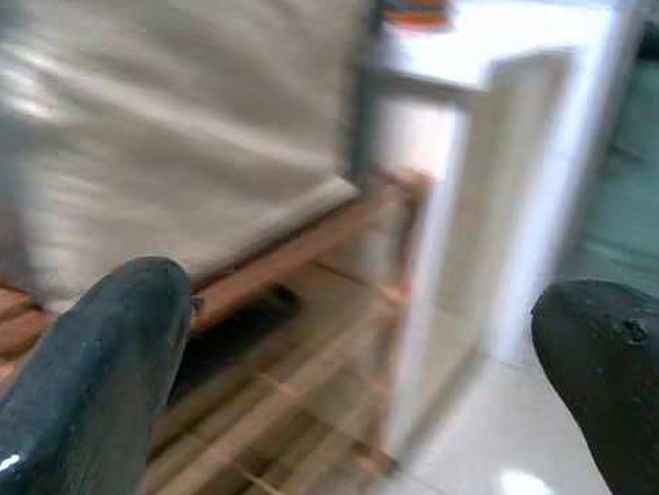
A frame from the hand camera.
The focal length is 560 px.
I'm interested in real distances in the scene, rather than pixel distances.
Any idea how far the spot at (138, 15) is from the spot at (22, 277)? Roughly is fine.
roughly 212 mm

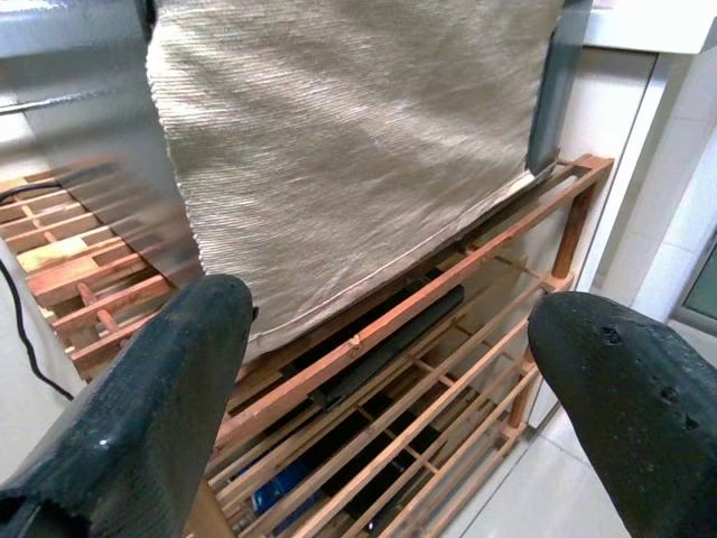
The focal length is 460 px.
Any idea how far the spot at (589, 203) is from the spot at (24, 131)? Roughly is fine.
roughly 709 mm

